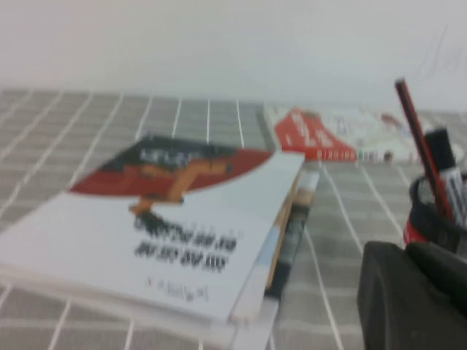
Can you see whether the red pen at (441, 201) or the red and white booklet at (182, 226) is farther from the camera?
the red and white booklet
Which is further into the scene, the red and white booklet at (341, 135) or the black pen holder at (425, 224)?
the red and white booklet
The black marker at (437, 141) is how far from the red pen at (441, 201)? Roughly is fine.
42 mm
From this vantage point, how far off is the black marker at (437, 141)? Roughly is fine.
309 mm
